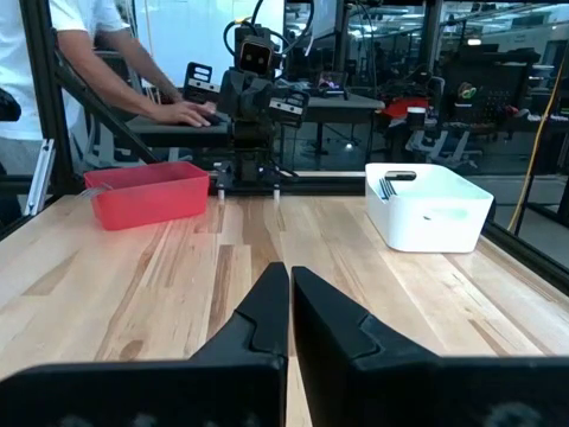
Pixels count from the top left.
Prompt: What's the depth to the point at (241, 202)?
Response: 0.720 metres

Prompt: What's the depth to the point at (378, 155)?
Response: 3.091 metres

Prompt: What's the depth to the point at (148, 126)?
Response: 1.139 metres

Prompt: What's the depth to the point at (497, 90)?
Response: 2.311 metres

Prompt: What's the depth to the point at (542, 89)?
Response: 2.428 metres

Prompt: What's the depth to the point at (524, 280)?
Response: 0.490 metres

